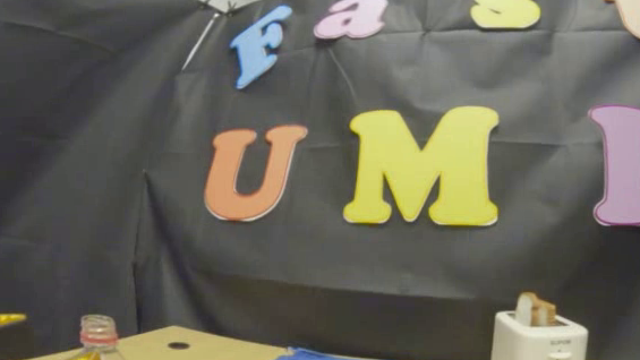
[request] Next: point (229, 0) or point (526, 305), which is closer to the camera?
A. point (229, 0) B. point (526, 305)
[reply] B
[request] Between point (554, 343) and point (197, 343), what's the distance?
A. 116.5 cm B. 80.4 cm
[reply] B
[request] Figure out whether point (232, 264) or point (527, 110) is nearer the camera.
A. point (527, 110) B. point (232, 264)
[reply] A
